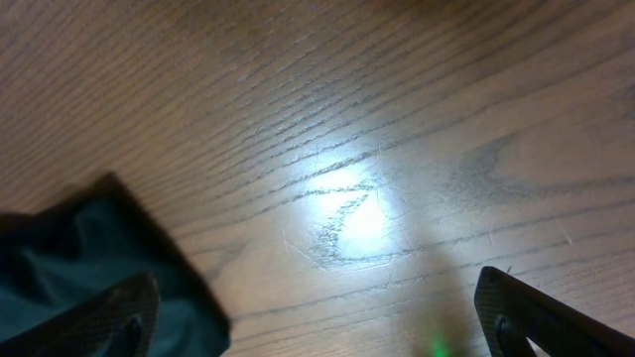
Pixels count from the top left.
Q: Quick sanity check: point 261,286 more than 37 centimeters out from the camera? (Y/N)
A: N
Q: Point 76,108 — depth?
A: about 17.1 centimeters
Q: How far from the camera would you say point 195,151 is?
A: about 17.5 centimeters
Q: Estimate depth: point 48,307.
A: about 22.4 centimeters
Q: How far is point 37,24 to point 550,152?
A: about 25.3 centimeters
